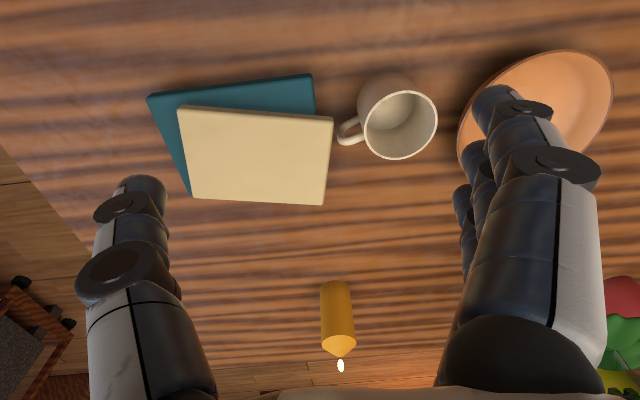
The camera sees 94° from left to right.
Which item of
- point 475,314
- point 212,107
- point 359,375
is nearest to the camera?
point 475,314

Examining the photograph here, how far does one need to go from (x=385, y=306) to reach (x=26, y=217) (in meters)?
1.43

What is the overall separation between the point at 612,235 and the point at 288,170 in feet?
2.26

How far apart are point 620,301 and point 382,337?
549 millimetres

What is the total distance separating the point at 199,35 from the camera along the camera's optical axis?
0.38m

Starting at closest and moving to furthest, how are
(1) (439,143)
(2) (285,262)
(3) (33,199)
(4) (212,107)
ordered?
(4) (212,107)
(1) (439,143)
(2) (285,262)
(3) (33,199)

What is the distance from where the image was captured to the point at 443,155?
49.8cm

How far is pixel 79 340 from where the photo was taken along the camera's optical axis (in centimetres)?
176.6

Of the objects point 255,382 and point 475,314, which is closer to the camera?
point 475,314

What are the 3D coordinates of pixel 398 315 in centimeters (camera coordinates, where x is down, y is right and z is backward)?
(29.9, 20.3, -78.0)

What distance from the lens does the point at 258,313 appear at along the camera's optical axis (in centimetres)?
75.5

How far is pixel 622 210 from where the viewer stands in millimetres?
584

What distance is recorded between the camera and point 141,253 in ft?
0.29

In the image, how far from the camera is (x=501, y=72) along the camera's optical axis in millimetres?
373

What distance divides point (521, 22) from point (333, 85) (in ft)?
0.82

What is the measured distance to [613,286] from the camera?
69.7 centimetres

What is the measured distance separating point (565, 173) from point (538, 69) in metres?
0.45

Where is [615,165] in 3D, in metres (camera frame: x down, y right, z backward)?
(-0.060, 0.510, -0.521)

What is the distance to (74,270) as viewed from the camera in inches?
55.20

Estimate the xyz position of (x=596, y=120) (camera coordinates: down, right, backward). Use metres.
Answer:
(-0.110, 0.383, -0.418)

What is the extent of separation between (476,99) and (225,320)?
31.43 inches

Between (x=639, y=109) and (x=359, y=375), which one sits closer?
(x=639, y=109)

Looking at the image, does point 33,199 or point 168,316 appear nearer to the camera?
point 168,316
